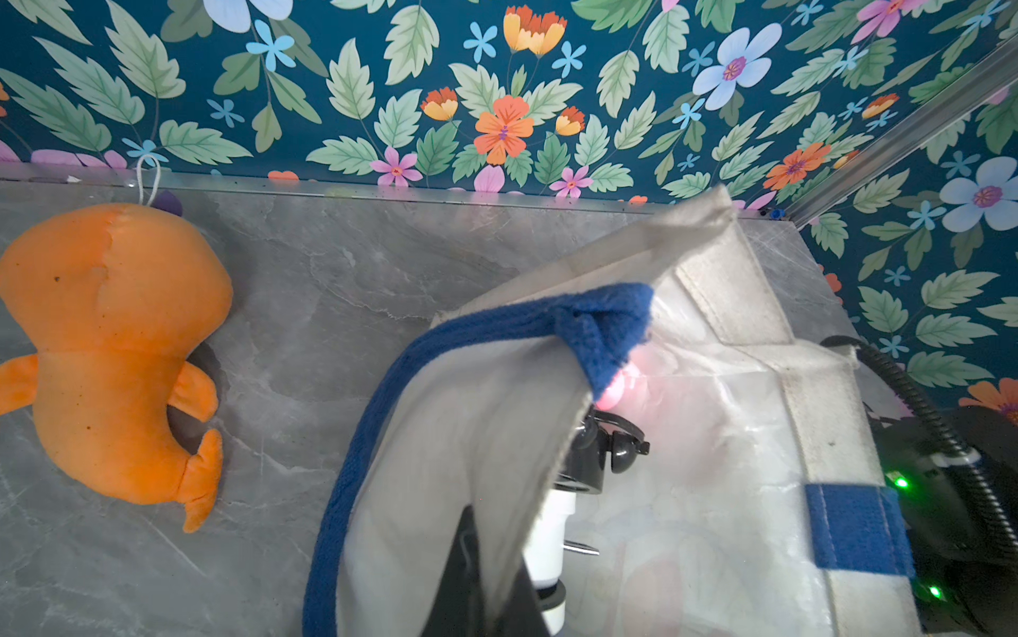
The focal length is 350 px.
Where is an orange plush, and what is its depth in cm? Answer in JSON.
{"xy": [111, 330], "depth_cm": 23.4}
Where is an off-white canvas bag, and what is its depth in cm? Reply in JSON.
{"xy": [743, 285], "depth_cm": 21.1}
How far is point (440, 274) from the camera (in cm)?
40.4
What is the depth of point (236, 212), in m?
0.374
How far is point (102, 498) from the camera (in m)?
0.254
